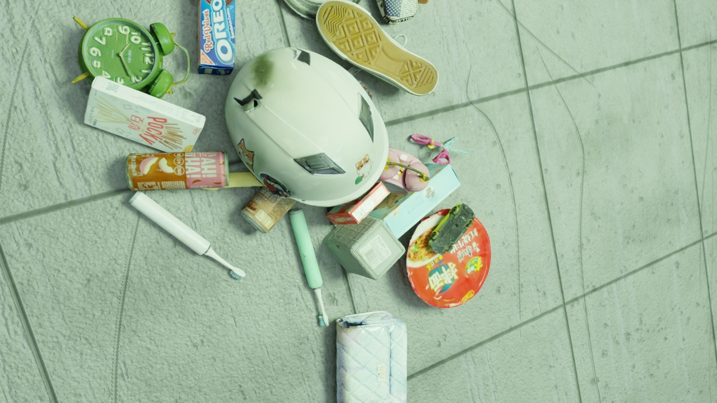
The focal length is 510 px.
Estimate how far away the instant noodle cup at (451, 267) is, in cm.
100.4
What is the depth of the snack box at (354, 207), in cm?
87.4
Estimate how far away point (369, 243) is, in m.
0.86
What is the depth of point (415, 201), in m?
0.94
